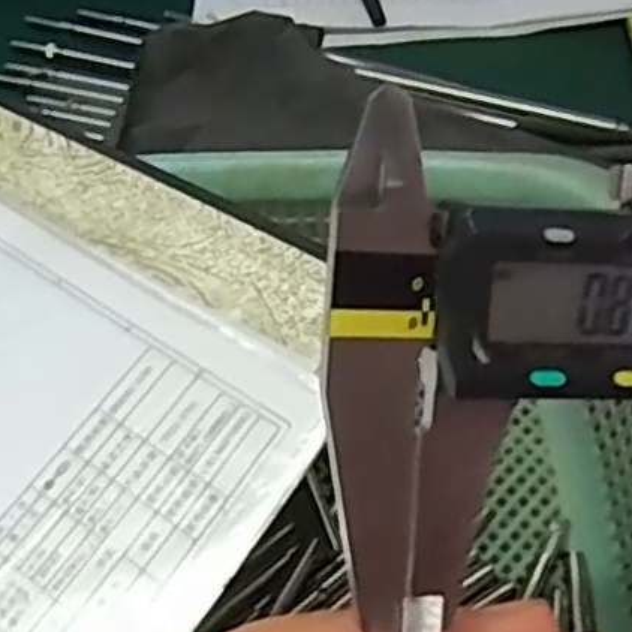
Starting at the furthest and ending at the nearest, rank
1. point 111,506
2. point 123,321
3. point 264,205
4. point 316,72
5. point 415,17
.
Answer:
point 415,17
point 316,72
point 264,205
point 123,321
point 111,506

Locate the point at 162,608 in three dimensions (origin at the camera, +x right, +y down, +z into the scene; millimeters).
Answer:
(-33, 63, 216)

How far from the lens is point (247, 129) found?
387 mm

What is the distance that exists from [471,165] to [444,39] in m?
0.163

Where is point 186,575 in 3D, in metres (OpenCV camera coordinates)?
(-0.029, 0.057, 0.220)

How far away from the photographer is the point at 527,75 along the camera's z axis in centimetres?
42.1

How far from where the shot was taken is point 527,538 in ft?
1.011

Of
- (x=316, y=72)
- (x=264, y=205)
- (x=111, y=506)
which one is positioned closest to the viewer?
(x=111, y=506)

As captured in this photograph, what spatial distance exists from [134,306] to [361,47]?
0.222 meters

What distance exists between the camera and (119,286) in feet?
0.846

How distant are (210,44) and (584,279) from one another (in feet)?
0.970

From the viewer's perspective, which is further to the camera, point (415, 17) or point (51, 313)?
point (415, 17)

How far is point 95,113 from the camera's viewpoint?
41.1 cm

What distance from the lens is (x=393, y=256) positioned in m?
0.144

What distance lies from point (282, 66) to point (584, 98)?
132 millimetres

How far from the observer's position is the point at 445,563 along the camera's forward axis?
155 millimetres

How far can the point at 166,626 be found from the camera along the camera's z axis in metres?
0.215

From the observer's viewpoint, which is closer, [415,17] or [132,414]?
[132,414]

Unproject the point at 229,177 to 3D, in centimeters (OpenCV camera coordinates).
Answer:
(-2.7, -4.4, 30.2)

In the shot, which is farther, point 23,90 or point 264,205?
point 23,90

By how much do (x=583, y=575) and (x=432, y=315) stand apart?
177mm

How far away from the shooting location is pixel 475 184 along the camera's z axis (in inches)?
11.38

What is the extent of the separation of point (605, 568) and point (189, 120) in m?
0.228
